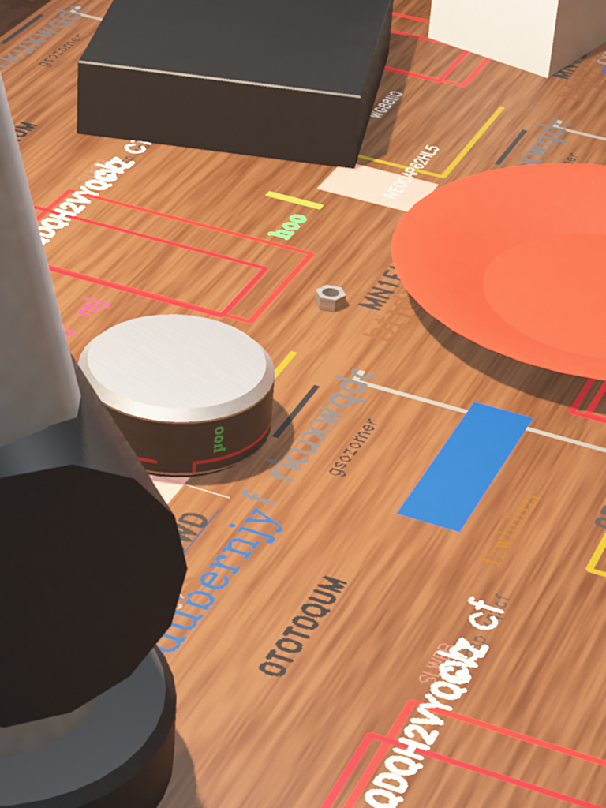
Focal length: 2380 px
> how far between the surface at (572,312) and the nut located at (330,298)
(Unit: inches) Number only.
4.6
> how far between the box located at (237,76) and the can located at (183,391)
(Unit: inches) Number only.
11.9
> how far between the surface at (536,6) and the surface at (485,287)
(Unit: inches) Number only.
10.7
